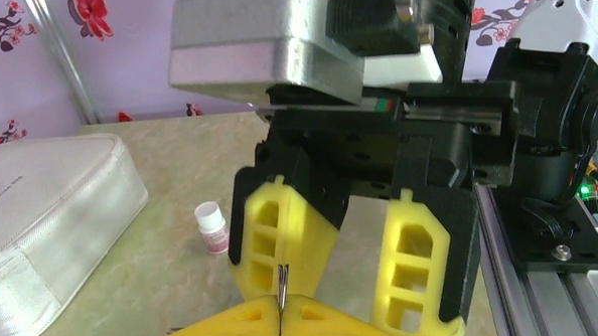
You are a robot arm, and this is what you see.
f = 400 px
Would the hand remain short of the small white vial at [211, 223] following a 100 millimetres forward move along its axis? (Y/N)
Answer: Y.
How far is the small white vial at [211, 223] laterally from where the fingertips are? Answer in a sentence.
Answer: For the fingers to line up with the small white vial at [211, 223], the hand should shift 70 millimetres to the left.
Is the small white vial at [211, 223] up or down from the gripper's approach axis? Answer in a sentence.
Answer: To aim directly at the small white vial at [211, 223], the end effector must shift, in its own frame, down.
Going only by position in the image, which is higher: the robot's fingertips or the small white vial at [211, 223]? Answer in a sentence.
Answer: The small white vial at [211, 223] is higher in the image.
